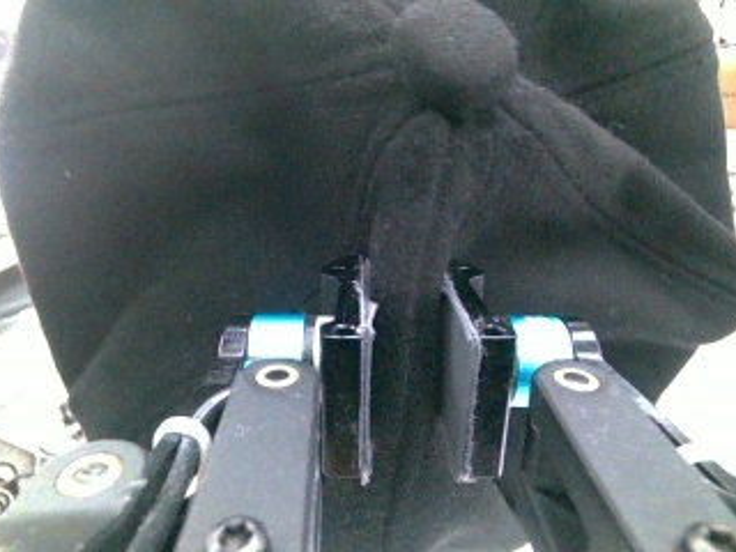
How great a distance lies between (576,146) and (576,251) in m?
0.025

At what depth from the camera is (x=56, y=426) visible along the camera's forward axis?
1362mm

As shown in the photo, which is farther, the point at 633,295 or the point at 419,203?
the point at 633,295

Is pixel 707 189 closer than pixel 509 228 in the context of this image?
No

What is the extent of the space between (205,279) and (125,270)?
20 millimetres

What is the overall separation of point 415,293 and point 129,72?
75 millimetres

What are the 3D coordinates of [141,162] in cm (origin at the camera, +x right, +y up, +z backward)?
(-4.9, 2.5, -10.6)

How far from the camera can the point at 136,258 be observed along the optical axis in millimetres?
117

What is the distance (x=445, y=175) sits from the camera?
96 millimetres

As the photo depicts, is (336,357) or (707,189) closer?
(336,357)

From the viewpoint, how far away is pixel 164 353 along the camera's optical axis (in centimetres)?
12.0

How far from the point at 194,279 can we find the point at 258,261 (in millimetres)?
17

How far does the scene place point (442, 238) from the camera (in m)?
0.096

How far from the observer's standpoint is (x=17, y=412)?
57.75 inches

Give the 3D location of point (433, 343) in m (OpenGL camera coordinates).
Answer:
(0.012, -0.013, -0.096)

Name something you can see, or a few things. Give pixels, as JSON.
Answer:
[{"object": "black fleece hat", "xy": [380, 173]}]

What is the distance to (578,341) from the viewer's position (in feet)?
0.260

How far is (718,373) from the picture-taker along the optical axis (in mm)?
512
